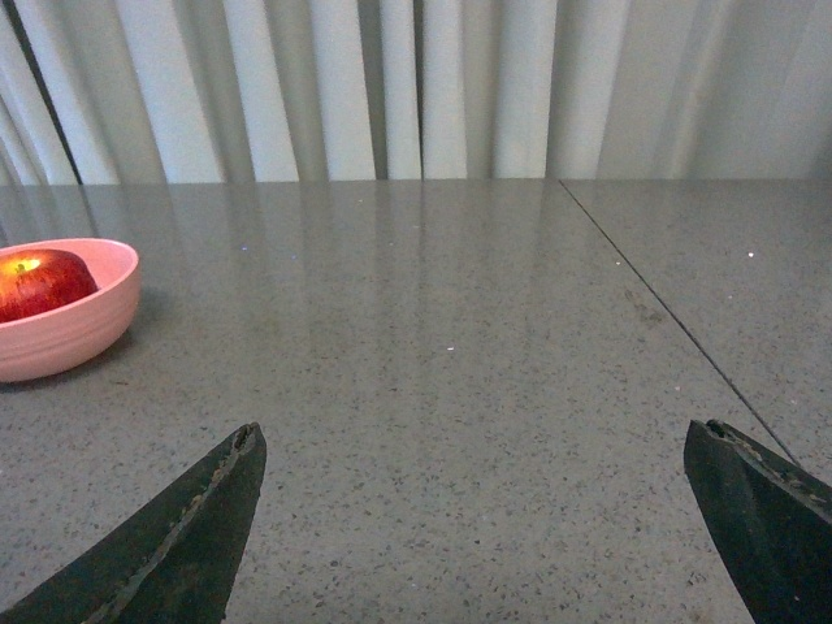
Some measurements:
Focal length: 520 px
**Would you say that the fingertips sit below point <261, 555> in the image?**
No.

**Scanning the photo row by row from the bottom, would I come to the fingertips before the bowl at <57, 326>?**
Yes.

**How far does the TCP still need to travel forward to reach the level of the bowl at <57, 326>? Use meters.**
Approx. 0.169 meters.

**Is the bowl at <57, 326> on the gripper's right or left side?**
Left.

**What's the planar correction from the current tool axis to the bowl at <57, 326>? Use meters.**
Left by 0.209 meters; down by 0.078 meters.

